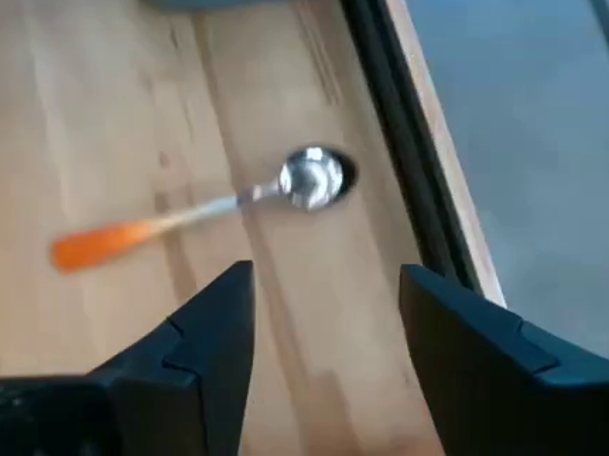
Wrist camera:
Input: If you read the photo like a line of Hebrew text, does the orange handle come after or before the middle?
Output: After.
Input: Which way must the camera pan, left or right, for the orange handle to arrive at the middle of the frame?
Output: Left.
